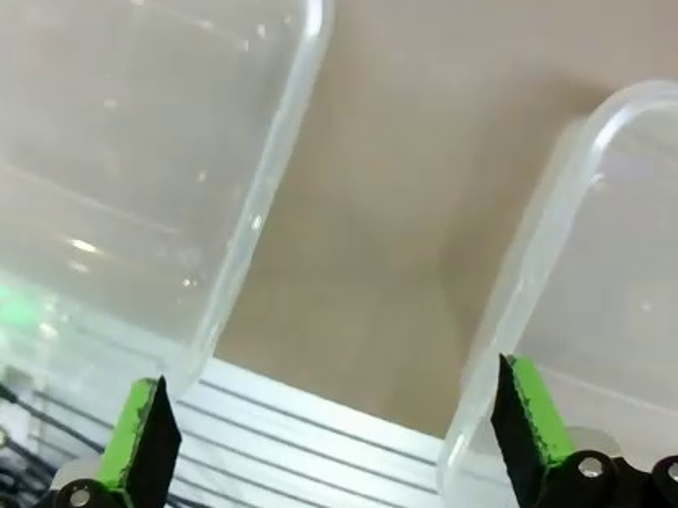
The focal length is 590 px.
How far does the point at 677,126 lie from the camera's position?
275mm

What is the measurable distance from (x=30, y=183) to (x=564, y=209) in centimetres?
29.9

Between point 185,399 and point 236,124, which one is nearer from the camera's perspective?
point 236,124

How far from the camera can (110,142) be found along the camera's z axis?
30.2cm

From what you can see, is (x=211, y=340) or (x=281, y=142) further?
(x=211, y=340)

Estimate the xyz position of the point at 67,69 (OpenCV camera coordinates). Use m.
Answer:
(-0.148, -0.101, 0.291)

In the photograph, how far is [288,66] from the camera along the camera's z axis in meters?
0.28

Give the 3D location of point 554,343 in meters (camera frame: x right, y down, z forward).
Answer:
(0.121, 0.050, 0.316)

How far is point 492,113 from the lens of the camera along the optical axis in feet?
0.93

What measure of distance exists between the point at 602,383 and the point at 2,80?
39.3 centimetres

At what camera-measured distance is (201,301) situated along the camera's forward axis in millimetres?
324

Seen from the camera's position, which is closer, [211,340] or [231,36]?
[231,36]

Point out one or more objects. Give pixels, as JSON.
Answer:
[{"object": "clear tubs", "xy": [311, 23]}]

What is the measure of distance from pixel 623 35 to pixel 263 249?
220 millimetres

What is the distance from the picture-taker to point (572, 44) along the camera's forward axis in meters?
0.27

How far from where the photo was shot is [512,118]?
28.2cm

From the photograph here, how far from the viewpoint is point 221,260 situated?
0.32m

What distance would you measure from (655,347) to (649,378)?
0.067 ft
